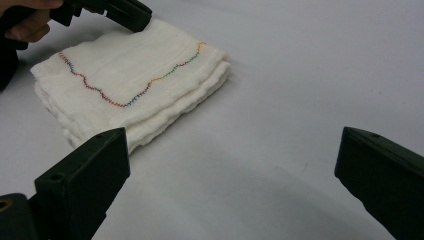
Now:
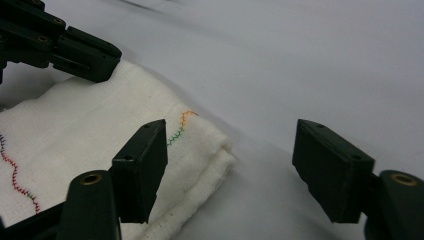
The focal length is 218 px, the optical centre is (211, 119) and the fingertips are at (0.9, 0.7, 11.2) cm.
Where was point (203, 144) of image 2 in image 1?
[212, 58]
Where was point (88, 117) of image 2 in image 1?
[132, 50]
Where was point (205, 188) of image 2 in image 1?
[212, 80]
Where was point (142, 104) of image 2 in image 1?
[171, 41]
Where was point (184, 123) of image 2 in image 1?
[199, 49]
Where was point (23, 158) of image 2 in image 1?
[88, 72]
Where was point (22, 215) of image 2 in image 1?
[92, 100]
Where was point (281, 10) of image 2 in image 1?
out of view
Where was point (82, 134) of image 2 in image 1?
[128, 59]
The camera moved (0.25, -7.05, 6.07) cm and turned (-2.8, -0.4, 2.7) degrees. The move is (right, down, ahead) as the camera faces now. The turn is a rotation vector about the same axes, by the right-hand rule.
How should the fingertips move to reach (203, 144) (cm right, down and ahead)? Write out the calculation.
In image 1: (212, 58)
Lens distortion: small
With the camera's turn undone = (212, 58) rotated by (2.8, 0.4, -2.7) degrees = (210, 46)
Parallax in y = 46 − 144 = -98 px
Pixels from centre = 46 − 119 = -73 px
Depth = (focal length × move down − pixels from centre × move ahead) / parallax = (218 × (-7.05) − (-73) × 6.07) / (-98) = (-1536.9 − (-443.11)) / (-98) = -1093.79 / (-98) = 11.2 cm
Right of the camera = (x − centre x) × depth / focal length = (203 − 211) × 11.2 / 218 = -0.4 cm
Down from the camera = (y − centre y) × depth / focal length = (144 − 119) × 11.2 / 218 = 1.3 cm
Offset = (right, down, depth) − fingertips = (-0.4, 1.3, 11.2) − (0.9, 0.7, 11.2) = (-1.3, 0.6, 0.0) cm
Is that point where the fingertips would close? yes
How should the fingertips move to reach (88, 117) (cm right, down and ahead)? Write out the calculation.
In image 1: (132, 50)
Lens distortion: small
With the camera's turn undone = (132, 50) rotated by (2.8, 0.4, -2.7) degrees = (129, 42)
Parallax in y = 42 − 117 = -75 px
Pixels from centre = 42 − 119 = -77 px
Depth = (focal length × move down − pixels from centre × move ahead) / parallax = (218 × (-7.05) − (-77) × 6.07) / (-75) = (-1536.9 − (-467.39)) / (-75) = -1069.51 / (-75) = 14.3 cm
Right of the camera = (x − centre x) × depth / focal length = (88 − 211) × 14.3 / 218 = -8.1 cm
Down from the camera = (y − centre y) × depth / focal length = (117 − 119) × 14.3 / 218 = -0.1 cm
Offset = (right, down, depth) − fingertips = (-8.1, -0.1, 14.3) − (0.9, 0.7, 11.2) = (-9.0, -0.8, 3.1) cm
Is that point where the fingertips would close? no
